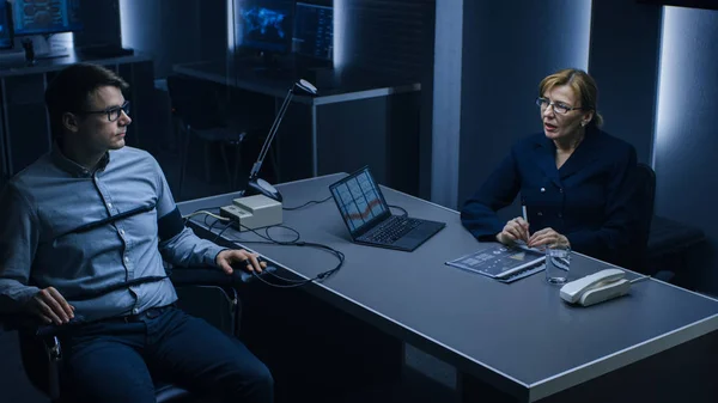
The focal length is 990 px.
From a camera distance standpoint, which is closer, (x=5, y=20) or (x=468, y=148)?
(x=5, y=20)

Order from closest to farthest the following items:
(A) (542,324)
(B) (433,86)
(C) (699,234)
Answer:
1. (A) (542,324)
2. (C) (699,234)
3. (B) (433,86)

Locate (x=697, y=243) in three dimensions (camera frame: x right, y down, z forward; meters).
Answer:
(1.46, 0.18, 4.26)

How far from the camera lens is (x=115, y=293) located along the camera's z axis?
2.64 metres

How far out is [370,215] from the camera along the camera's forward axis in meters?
3.14

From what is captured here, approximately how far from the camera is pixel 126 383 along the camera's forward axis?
242 centimetres

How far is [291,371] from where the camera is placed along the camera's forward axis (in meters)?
3.46

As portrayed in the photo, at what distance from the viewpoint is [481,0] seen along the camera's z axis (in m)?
5.00

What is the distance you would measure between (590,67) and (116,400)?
284 centimetres

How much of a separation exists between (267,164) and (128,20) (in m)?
1.13

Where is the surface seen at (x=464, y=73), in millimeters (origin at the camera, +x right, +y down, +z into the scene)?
(553, -668, 5148)

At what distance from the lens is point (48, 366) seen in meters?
2.42

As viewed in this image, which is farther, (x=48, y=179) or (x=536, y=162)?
(x=536, y=162)

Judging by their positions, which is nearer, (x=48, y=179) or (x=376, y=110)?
(x=48, y=179)

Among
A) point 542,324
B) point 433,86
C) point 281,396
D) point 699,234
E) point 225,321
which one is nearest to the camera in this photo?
point 542,324

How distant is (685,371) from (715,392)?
0.19 meters

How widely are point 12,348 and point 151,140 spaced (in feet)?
4.37

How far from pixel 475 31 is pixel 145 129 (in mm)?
1737

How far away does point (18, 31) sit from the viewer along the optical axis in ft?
14.3

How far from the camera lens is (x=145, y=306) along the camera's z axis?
269cm

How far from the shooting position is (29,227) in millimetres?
2564

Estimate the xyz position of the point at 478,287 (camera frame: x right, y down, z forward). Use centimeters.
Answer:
(32, 23, 263)

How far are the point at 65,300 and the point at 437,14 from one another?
3049mm
